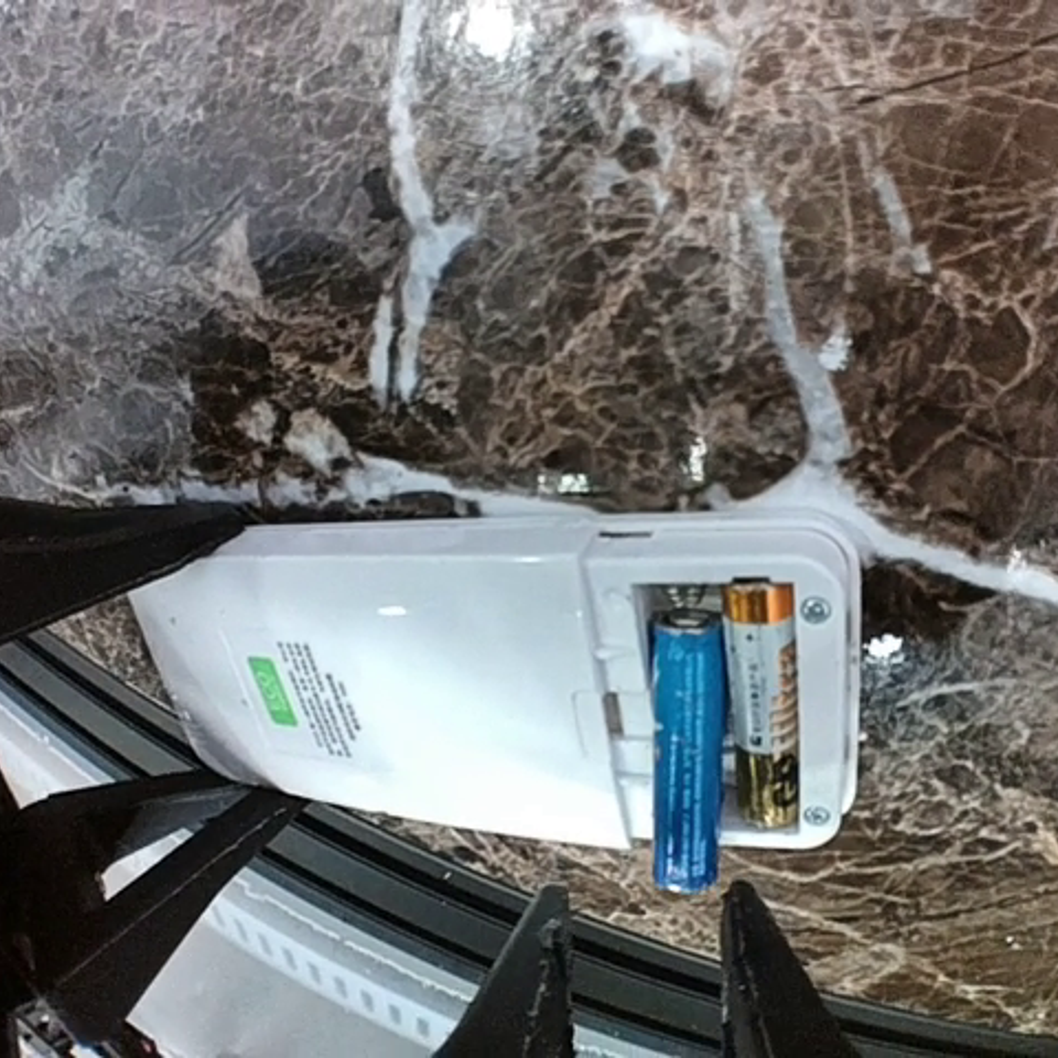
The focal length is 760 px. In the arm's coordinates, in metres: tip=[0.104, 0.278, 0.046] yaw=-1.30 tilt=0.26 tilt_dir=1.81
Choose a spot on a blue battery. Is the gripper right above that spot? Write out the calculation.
Blue battery: at (691, 666)
Spot straight below the gripper: (668, 847)
Offset right in the picture ≈ 0.000 m
Offset up in the picture ≈ 0.028 m
Picture right, in the arm's axes = (cos(yaw), sin(yaw)) = (cos(-1.30), sin(-1.30)) = (0.267, -0.964)
Picture up, in the arm's axes = (-sin(yaw), cos(yaw)) = (0.964, 0.267)
Move = offset right × picture right + offset up × picture up = 0.000 × (0.267, -0.964) + 0.028 × (0.964, 0.267) = (0.027, 0.007) m
New position = tip + move = (0.104, 0.278) + (0.027, 0.007) = (0.131, 0.285) m
Distance to move = √(0.027² + 0.007²) = 0.028 m
Lined up (within 0.02 m)? 0.028 ≥ 0.02, so no
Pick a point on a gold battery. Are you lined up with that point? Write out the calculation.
Gold battery: at (759, 611)
Spot straight below the gripper: (668, 847)
Offset right in the picture ≈ 0.009 m
Offset up in the picture ≈ 0.036 m
Picture right, in the arm's axes = (cos(yaw), sin(yaw)) = (cos(-1.30), sin(-1.30)) = (0.267, -0.964)
Picture up, in the arm's axes = (-sin(yaw), cos(yaw)) = (0.964, 0.267)
Move = offset right × picture right + offset up × picture up = 0.009 × (0.267, -0.964) + 0.036 × (0.964, 0.267) = (0.037, 0.001) m
New position = tip + move = (0.104, 0.278) + (0.037, 0.001) = (0.141, 0.279) m
Distance to move = √(0.037² + 0.001²) = 0.037 m
Lined up (within 0.02 m)? 0.037 ≥ 0.02, so no
